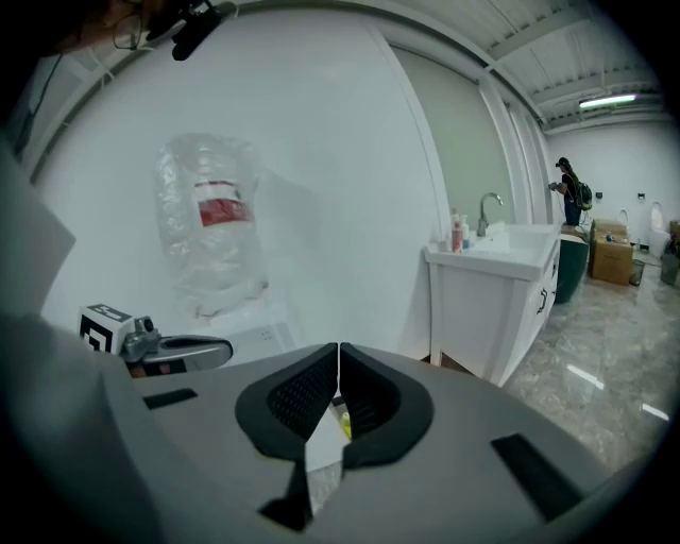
For the log: distance between the bottle @ (211, 230) and the spot at (321, 269)? Tell me briefly.
roughly 422 mm

From the camera's point of view, is the bottle @ (211, 230) or the spot at (333, 200) farther away? Answer in a sentence.
I'd go with the spot at (333, 200).

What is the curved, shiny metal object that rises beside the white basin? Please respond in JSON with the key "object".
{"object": "faucet"}

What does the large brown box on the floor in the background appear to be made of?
The box appears to be made of cardboard.

depth of the spot at (351, 334)
Tell me briefly.
Close to 735 mm.

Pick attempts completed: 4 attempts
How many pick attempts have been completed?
4 attempts

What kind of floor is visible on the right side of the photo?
The floor is a glossy grey surface with a marble-like pattern.

